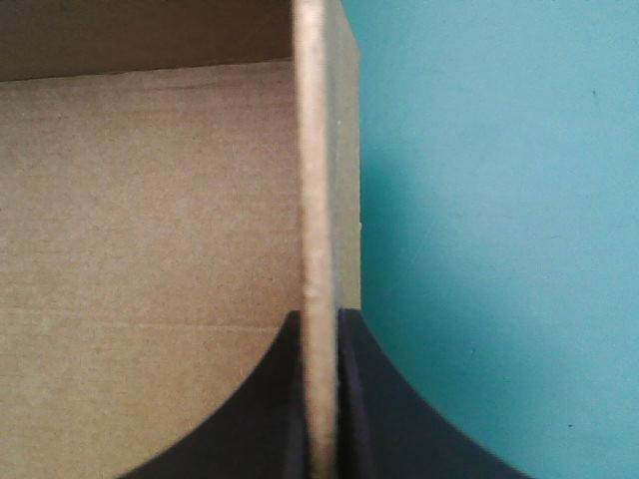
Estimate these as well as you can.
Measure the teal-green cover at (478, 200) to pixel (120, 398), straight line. Approx. 16.9 centimetres
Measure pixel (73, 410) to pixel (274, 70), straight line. Approx. 14.9 centimetres
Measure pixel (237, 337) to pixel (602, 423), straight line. Approx. 14.8 centimetres
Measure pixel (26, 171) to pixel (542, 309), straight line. Approx. 21.6 centimetres
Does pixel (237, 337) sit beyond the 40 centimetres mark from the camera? No
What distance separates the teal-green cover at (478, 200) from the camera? Approx. 22.3 centimetres
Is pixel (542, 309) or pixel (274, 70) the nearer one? Pixel (274, 70)
